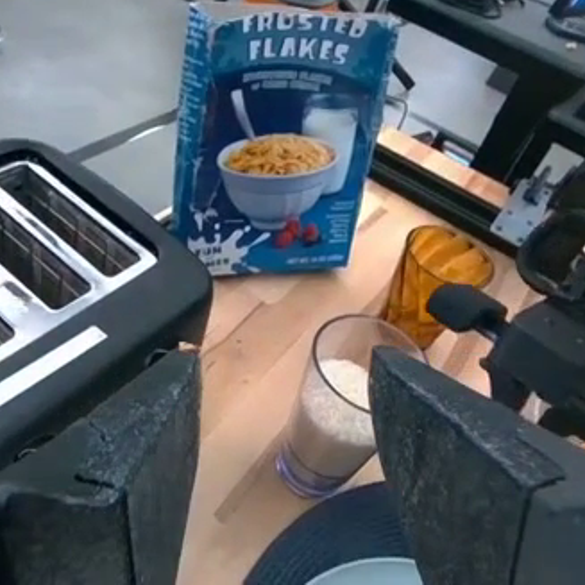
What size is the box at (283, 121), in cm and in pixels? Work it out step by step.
True size ~ 26.1 cm
Opposite edges: (272, 270), (293, 9)
Apparent size = sqrt((293 - 272)**2 + (270 - 9)**2) = 262 px
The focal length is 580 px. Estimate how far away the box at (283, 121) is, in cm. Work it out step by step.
Depth = focal length * true size / apparent size = 580 * 26.1 / 262 = 57.8 cm
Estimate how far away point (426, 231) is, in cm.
58.5
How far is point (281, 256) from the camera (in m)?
0.632
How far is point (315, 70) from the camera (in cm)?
55.4
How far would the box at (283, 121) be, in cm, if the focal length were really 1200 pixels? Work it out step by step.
Depth = focal length * true size / apparent size = 1200 * 26.1 / 262 = 119.5 cm
